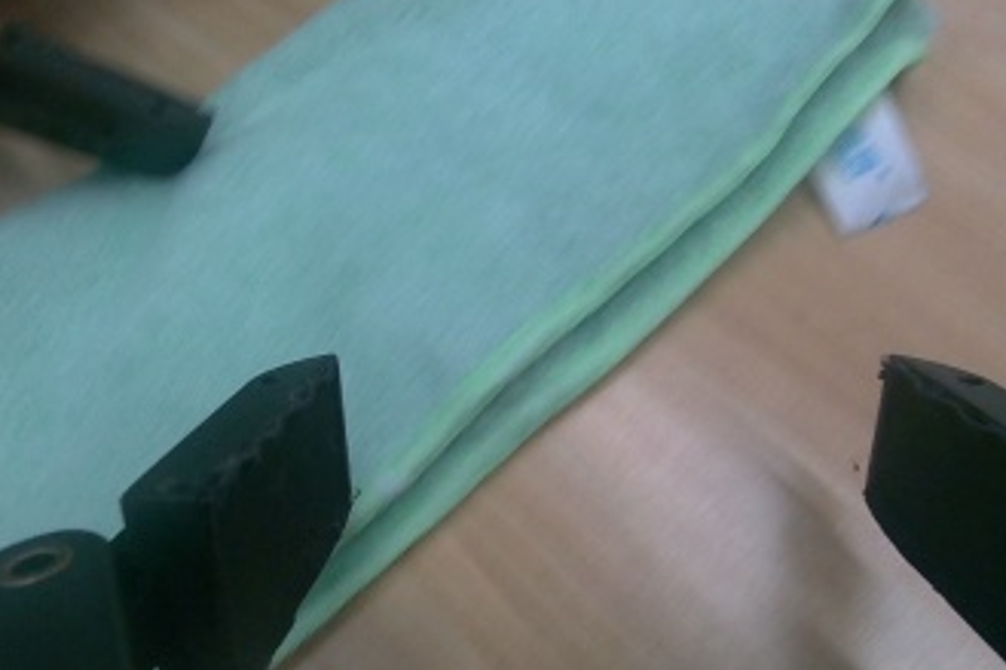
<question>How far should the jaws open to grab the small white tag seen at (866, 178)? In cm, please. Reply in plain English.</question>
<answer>Side to side, the width of the small white tag seen at (866, 178) is about 2.2 centimeters.</answer>
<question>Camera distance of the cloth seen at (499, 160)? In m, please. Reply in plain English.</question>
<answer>The camera is separated from the cloth seen at (499, 160) by 0.149 meters.</answer>
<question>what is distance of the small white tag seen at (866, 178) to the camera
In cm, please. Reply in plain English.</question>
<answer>The camera sees the small white tag seen at (866, 178) at a depth of 14.3 centimeters.</answer>
